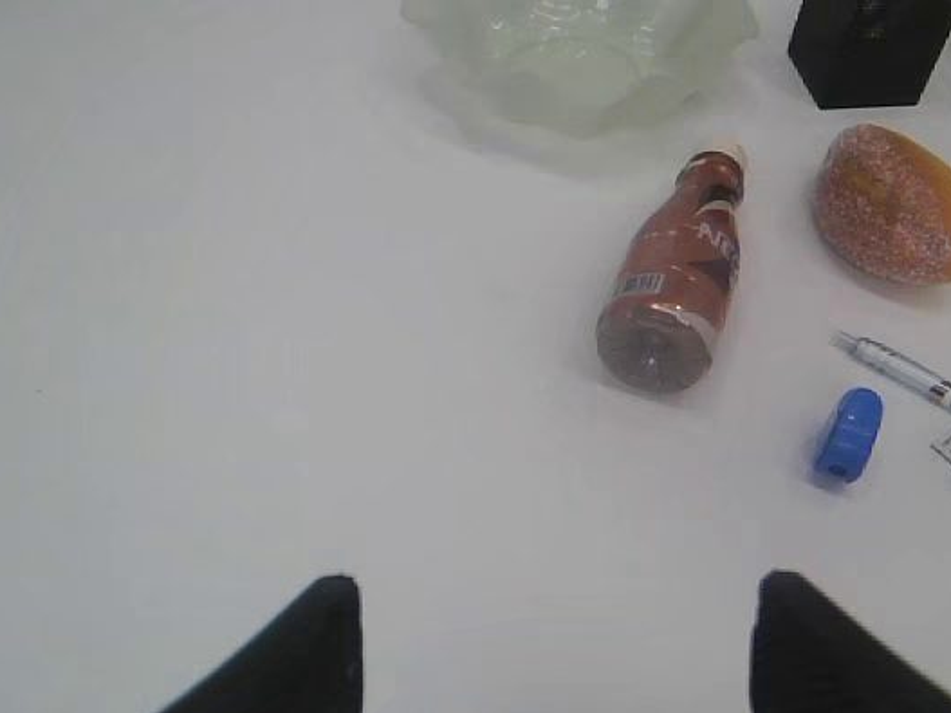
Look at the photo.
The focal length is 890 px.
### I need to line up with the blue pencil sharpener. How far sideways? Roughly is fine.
13 cm to the right

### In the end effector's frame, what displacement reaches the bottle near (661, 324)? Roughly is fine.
5 cm to the right / 4 cm down / 28 cm forward

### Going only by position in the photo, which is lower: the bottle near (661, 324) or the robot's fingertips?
the robot's fingertips

